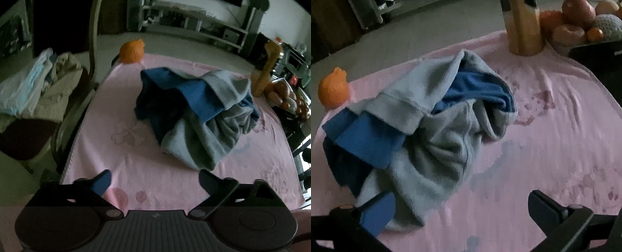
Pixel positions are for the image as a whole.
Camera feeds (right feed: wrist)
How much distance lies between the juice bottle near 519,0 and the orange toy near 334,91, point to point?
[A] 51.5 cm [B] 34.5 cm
[A]
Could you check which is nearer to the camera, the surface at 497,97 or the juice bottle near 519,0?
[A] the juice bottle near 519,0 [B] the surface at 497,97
[B]
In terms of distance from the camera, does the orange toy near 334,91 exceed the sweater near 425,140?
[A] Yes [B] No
[A]
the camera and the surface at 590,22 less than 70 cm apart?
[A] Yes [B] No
[A]
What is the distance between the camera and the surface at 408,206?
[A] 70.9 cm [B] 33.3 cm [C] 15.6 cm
[B]
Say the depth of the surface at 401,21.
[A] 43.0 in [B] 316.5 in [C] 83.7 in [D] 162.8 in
[C]
